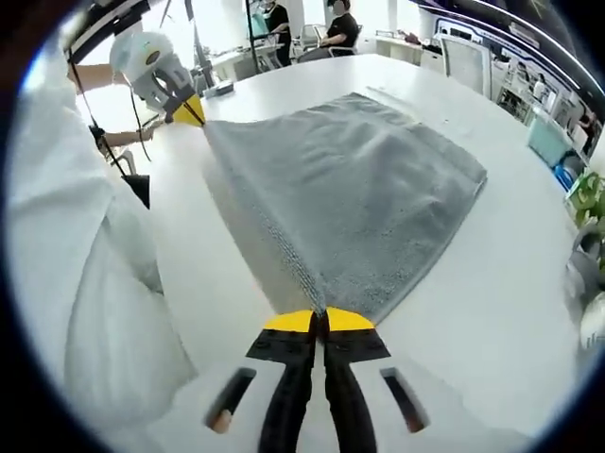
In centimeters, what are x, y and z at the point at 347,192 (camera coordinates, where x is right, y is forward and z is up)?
(4.0, 22.7, 3.1)

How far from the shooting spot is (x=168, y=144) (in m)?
0.38

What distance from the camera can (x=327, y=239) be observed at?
0.20 m

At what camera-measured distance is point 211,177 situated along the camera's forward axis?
0.27 meters

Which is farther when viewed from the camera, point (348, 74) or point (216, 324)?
point (348, 74)

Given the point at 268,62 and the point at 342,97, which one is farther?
the point at 268,62

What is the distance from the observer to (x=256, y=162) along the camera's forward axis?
26.5 centimetres

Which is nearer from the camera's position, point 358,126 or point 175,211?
point 175,211

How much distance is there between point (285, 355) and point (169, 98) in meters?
0.32

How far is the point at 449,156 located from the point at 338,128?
0.633 ft

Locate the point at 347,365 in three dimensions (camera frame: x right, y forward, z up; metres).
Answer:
(0.013, 0.058, -0.054)

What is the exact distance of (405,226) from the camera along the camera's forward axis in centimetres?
19.6

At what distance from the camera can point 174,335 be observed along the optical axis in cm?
14.6

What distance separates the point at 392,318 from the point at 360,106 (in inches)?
15.30

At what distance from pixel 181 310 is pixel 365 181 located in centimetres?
26.1

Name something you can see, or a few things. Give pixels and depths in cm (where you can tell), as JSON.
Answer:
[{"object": "towel", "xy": [370, 198], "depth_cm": 22.0}, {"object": "table", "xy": [492, 310]}]

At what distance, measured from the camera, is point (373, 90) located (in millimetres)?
428

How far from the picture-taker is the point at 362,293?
164mm
